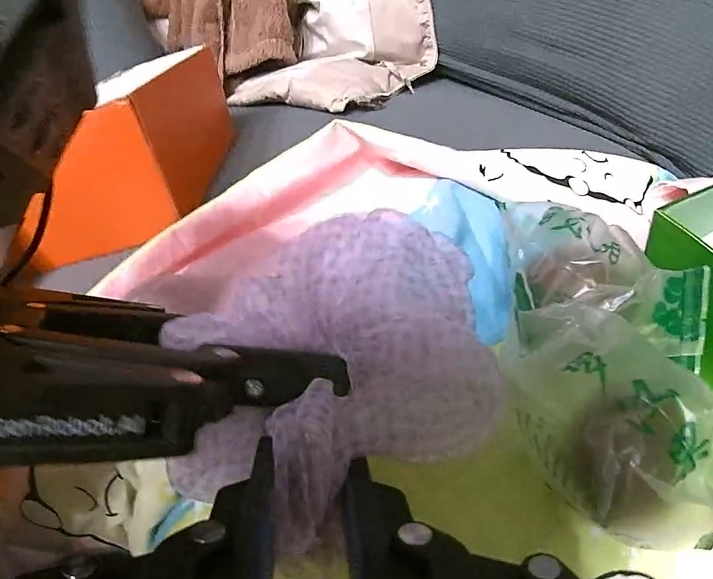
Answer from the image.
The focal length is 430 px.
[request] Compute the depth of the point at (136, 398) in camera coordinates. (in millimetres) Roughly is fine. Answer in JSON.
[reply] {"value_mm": 72}
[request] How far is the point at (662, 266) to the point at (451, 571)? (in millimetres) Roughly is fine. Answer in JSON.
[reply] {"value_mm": 154}
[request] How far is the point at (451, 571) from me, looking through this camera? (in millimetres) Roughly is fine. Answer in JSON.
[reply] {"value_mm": 60}
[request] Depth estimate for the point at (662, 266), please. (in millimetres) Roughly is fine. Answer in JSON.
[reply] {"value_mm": 147}
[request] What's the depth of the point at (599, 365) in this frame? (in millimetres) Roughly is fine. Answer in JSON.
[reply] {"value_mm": 102}
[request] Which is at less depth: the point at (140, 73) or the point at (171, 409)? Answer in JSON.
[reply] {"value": "point at (171, 409)"}
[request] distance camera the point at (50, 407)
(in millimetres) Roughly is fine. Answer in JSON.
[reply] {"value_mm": 59}
